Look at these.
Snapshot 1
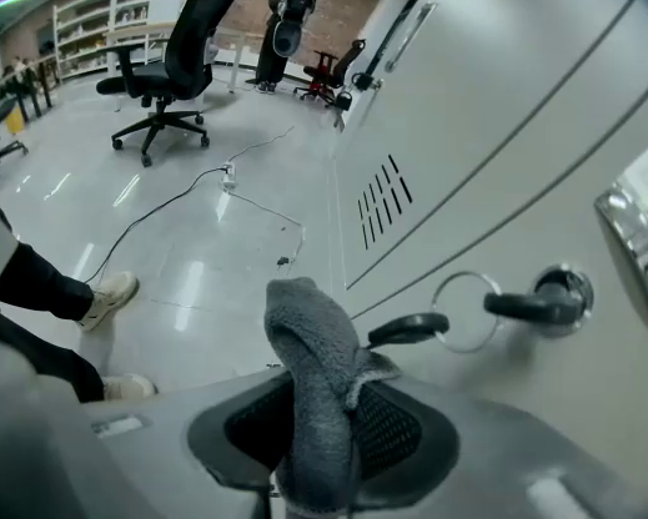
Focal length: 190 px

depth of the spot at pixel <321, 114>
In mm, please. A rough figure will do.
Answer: 2010 mm
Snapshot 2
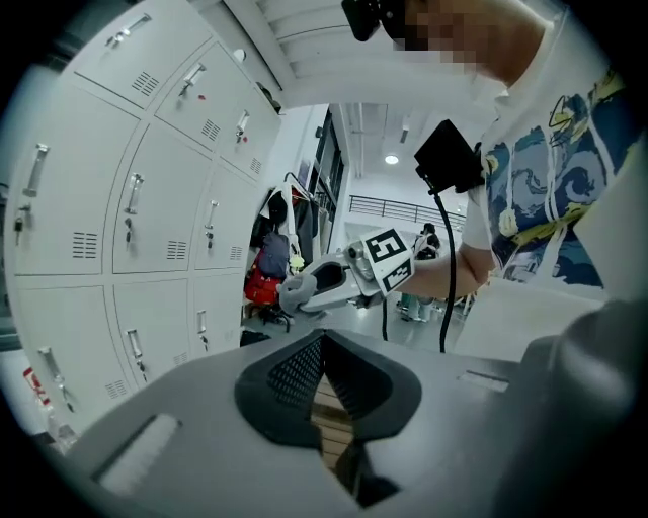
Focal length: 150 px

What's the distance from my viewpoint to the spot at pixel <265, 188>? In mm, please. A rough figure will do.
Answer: 1282 mm
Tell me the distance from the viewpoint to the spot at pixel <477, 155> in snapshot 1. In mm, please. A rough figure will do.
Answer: 68 mm
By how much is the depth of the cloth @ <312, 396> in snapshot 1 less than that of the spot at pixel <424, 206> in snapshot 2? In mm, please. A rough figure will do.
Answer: 4105 mm
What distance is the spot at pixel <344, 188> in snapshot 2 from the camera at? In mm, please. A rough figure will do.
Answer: 4474 mm
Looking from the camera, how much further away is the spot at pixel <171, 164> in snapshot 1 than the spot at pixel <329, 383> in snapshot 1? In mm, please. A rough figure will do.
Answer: 740 mm
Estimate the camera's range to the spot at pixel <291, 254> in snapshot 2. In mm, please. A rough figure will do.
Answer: 1205 mm
